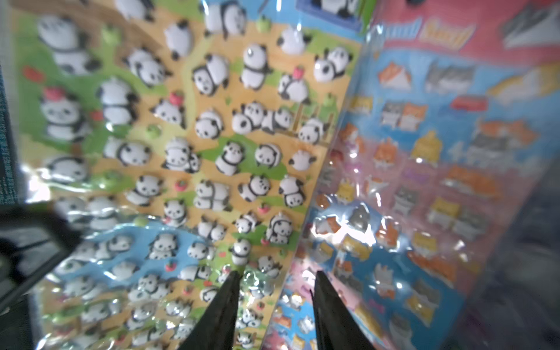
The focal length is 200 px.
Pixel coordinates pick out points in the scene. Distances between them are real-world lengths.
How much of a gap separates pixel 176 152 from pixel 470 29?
0.11 meters

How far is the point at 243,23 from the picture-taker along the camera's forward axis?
0.06 metres

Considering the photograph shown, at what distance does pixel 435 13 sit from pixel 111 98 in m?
0.11

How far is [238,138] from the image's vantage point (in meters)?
0.08

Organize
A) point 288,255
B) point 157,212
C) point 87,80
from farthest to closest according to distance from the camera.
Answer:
point 288,255
point 157,212
point 87,80

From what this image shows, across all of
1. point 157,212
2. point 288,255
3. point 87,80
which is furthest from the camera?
point 288,255

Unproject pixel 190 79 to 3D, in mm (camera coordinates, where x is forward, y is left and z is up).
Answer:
(67, 29, 30)

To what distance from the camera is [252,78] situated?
7.0 cm

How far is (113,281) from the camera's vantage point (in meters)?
0.09

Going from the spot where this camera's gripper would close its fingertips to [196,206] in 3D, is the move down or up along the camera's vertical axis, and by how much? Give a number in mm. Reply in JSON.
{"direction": "up", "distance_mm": 38}

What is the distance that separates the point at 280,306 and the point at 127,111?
0.13 m

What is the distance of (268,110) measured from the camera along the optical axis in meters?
0.08

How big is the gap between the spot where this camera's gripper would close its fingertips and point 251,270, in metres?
0.01

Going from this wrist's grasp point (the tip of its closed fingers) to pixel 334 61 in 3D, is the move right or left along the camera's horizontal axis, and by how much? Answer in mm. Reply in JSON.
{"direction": "right", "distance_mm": 21}

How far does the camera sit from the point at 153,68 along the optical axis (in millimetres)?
63

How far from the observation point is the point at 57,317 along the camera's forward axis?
8.4 cm

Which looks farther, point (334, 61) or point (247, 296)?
point (247, 296)

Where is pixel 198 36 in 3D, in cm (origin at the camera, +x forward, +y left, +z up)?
(6.3, 2.5, 4.1)

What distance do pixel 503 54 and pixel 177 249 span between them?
0.14m

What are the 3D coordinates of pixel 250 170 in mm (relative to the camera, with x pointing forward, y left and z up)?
(83, 11, 1)

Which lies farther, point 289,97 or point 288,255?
point 288,255

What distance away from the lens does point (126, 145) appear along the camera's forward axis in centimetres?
6.9

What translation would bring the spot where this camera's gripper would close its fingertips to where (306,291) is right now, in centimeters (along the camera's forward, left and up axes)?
(2.8, -1.8, -1.8)

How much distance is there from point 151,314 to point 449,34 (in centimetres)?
17.1

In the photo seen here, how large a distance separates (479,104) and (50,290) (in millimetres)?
176

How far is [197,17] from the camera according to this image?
2.43 inches
